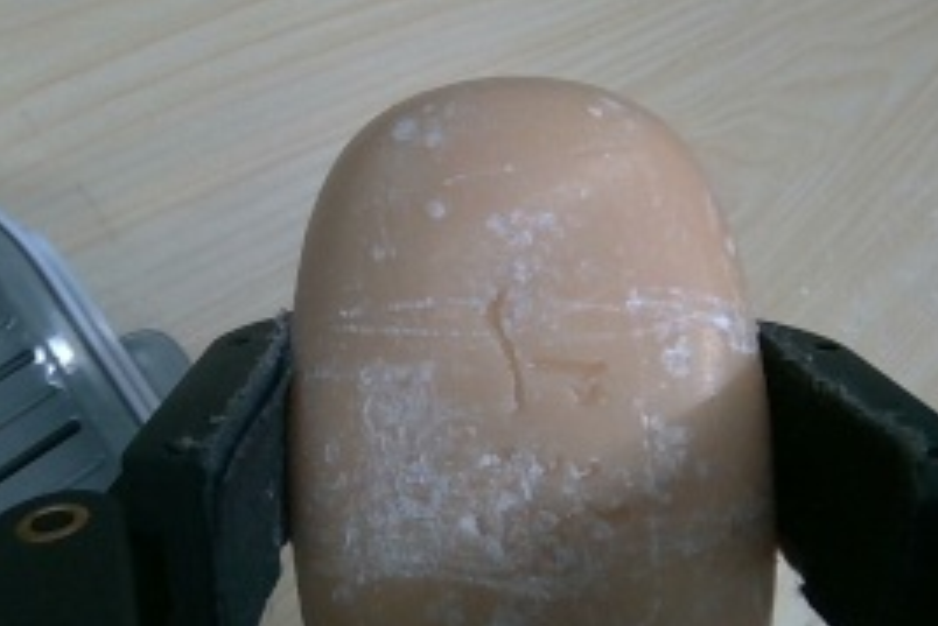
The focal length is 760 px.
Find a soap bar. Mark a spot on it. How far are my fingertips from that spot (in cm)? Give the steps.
Where the fingertips would meet: pixel (524, 369), depth ≈ 11.2 cm
Soap bar: pixel (533, 522), depth ≈ 7.3 cm
Forward = object depth - fingertip depth = 7.3 - 11.2 = -3.9 cm
Right of the fingertips ≈ -0.3 cm
Down from the fingertips ≈ 1.3 cm
Straight-line distance = sqrt(forward^2 + right^2 + down^2) = sqrt((-3.9)^2 + (-0.3)^2 + 1.3^2) = 4.1 cm
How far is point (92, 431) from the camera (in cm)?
17.2
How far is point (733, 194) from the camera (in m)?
0.277
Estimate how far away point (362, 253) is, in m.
0.082
